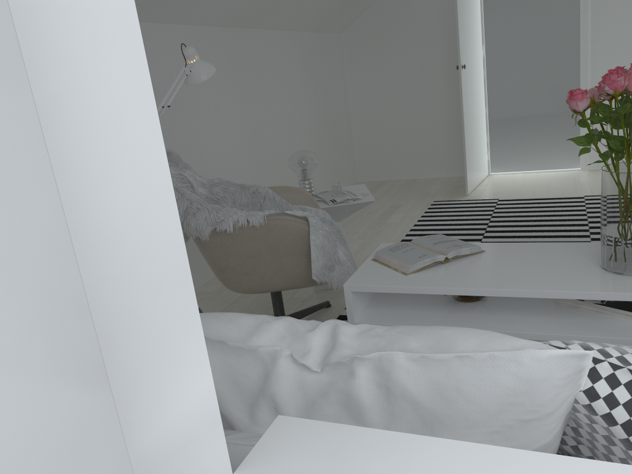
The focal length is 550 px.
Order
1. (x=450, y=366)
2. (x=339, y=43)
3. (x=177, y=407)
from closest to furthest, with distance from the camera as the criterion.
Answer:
(x=177, y=407) → (x=450, y=366) → (x=339, y=43)

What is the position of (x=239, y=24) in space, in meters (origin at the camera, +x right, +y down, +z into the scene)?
(-0.56, -1.54, 3.97)

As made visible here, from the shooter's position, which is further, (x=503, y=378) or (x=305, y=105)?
(x=305, y=105)

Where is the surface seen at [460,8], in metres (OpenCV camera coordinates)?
(1.22, -1.93, 4.62)

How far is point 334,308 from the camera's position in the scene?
293cm

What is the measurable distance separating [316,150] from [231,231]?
3.20m

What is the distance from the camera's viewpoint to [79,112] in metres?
0.27

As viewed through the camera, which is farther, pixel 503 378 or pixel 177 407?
pixel 503 378

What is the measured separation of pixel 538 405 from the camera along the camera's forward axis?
566 millimetres

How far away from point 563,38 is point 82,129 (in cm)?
1131

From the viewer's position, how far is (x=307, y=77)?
200 inches

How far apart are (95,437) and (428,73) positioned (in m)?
5.88

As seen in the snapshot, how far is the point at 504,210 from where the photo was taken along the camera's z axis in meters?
4.33

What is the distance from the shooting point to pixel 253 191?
280 cm

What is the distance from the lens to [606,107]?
155cm

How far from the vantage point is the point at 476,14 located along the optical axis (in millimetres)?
5099

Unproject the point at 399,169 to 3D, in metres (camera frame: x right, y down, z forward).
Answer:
(0.93, -0.75, 6.09)

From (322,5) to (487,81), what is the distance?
687 centimetres

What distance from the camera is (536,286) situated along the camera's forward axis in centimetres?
161

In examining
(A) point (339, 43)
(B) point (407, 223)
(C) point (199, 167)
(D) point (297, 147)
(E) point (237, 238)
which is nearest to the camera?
(E) point (237, 238)

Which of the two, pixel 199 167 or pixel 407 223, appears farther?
pixel 407 223

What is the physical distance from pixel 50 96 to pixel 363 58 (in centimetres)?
595

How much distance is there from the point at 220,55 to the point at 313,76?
1576mm
